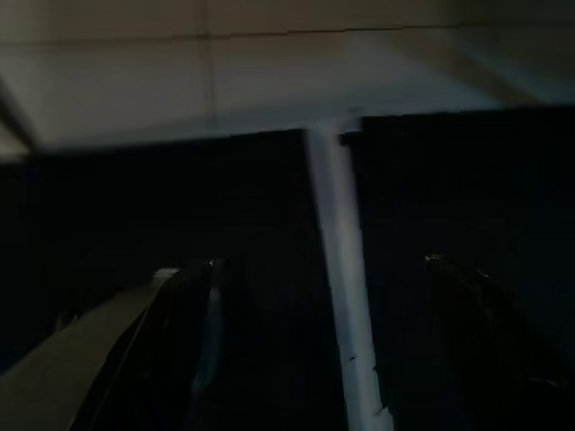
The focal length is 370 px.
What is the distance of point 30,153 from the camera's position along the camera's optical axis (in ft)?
1.850

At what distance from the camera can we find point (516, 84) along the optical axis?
2.667 ft

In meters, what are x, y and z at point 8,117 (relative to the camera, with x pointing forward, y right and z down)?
(0.555, -0.427, -0.144)

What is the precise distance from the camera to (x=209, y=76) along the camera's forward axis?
631 millimetres

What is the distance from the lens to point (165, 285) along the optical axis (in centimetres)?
8.9

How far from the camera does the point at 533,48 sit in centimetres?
83.1

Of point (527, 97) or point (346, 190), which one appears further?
point (527, 97)

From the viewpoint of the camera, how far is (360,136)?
2.168 ft

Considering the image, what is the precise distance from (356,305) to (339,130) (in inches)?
11.90

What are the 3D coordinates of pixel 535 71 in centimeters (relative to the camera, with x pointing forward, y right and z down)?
(82.5, 55.0, -31.7)

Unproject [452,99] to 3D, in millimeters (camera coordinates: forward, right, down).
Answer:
(770, 341, -238)

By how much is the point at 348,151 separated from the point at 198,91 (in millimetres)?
278

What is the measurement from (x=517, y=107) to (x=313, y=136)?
1.606 feet

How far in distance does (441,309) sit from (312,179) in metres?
0.522

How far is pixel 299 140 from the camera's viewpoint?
0.635 metres

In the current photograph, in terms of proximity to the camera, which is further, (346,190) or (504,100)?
(504,100)

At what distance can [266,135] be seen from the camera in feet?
2.070

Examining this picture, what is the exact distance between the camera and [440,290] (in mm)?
99

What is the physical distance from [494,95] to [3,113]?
920 millimetres

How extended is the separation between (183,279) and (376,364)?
51.4cm
